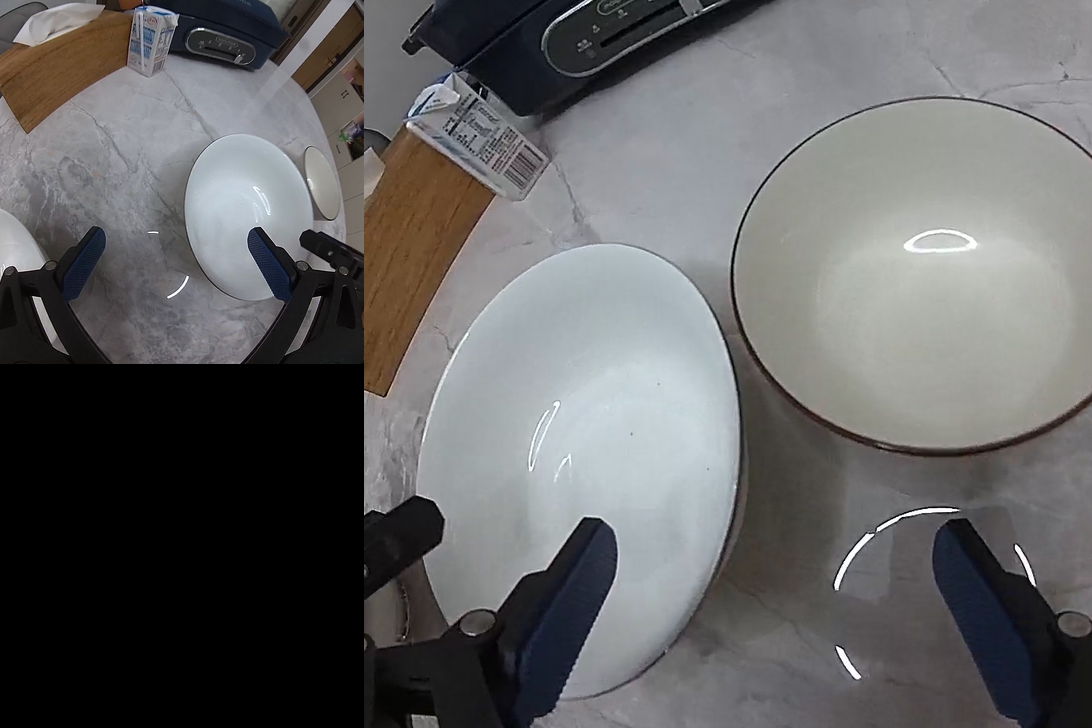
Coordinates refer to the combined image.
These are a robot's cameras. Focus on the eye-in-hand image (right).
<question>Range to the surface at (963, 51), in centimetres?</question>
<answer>It's about 21.5 centimetres away.</answer>
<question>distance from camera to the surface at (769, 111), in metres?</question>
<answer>Approximately 0.255 metres.</answer>
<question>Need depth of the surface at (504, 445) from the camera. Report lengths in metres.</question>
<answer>Estimated at 0.209 metres.</answer>
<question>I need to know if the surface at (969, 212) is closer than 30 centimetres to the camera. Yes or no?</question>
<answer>yes</answer>
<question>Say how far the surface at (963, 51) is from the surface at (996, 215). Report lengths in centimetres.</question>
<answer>~14.0 centimetres</answer>
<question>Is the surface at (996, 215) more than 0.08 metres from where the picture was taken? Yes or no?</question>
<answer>yes</answer>
